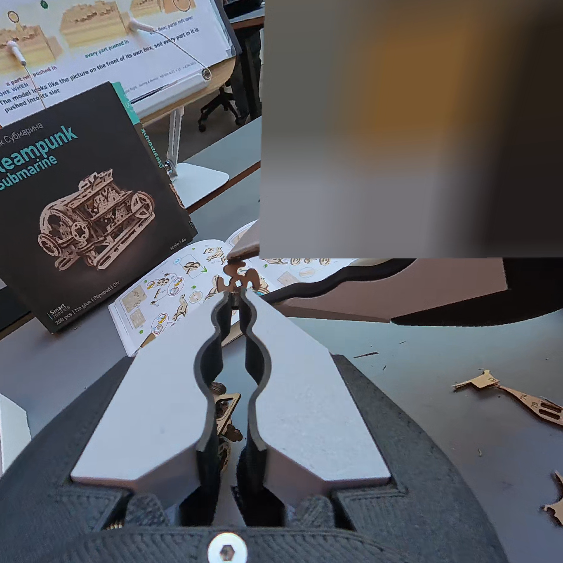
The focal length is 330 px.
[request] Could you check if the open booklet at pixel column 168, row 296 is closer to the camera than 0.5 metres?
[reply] yep
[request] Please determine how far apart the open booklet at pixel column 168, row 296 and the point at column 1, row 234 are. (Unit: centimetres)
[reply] about 15.6 centimetres
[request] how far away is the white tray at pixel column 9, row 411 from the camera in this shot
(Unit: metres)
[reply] about 0.226 metres
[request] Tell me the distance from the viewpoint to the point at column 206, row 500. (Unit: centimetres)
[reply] about 18.5 centimetres
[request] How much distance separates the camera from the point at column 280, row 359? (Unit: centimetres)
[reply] about 9.3 centimetres
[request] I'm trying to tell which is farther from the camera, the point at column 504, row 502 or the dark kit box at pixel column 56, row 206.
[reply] the dark kit box at pixel column 56, row 206
